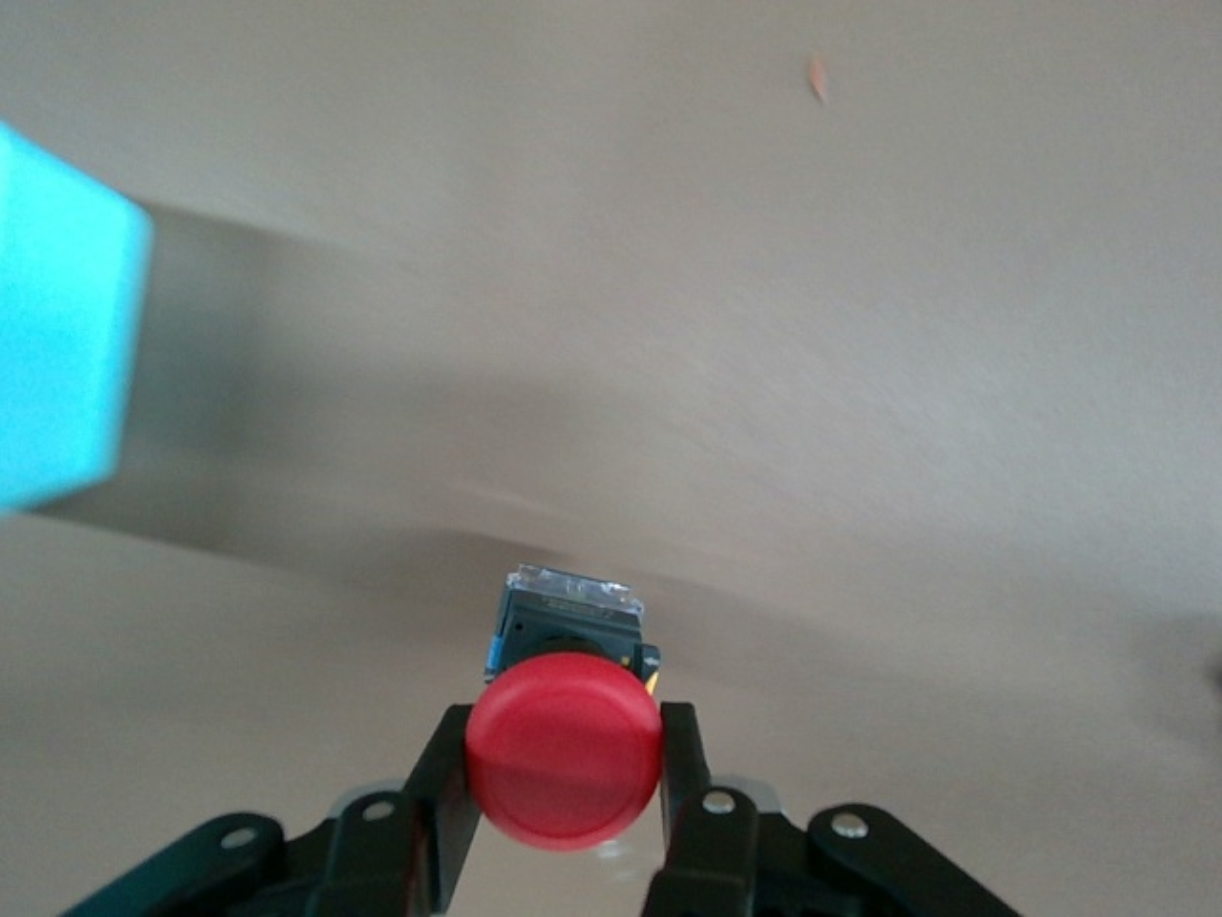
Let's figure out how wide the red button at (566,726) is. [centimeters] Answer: 3.6
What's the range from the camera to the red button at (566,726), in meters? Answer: 0.137
